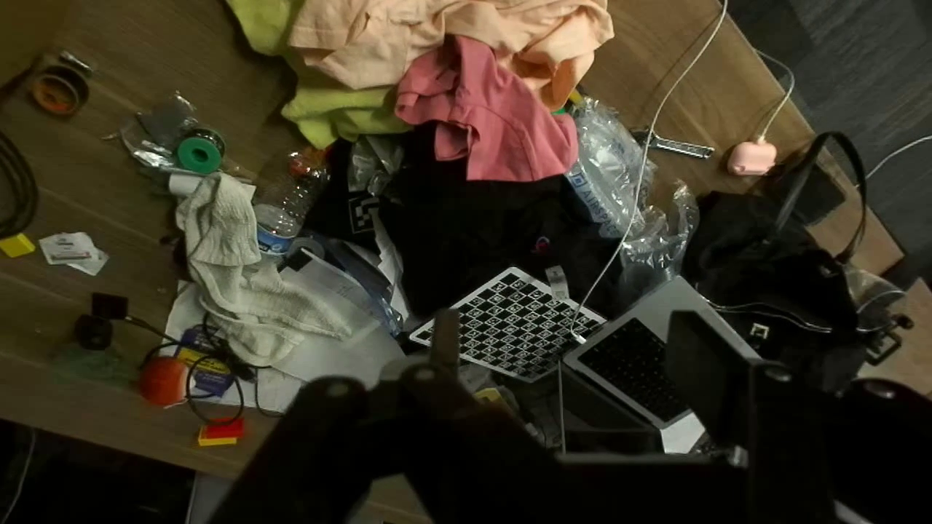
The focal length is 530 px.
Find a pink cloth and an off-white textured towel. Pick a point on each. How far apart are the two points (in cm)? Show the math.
Pink cloth: pixel (461, 92), depth ≈ 58.4 cm
Off-white textured towel: pixel (266, 310), depth ≈ 81.2 cm
Difference across the image ≈ 39.5 cm
Depth difference = 81.2 − 58.4 = 22.8 cm
Straight-line distance = √(difference across the image² + depth difference²) = √(39.5² + 22.8²) = 45.6 cm
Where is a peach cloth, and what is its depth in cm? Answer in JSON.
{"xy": [360, 38], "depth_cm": 55.9}
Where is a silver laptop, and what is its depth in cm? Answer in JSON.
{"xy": [619, 357], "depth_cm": 83.4}
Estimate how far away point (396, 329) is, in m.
0.813
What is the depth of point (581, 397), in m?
0.894
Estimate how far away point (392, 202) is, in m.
0.707
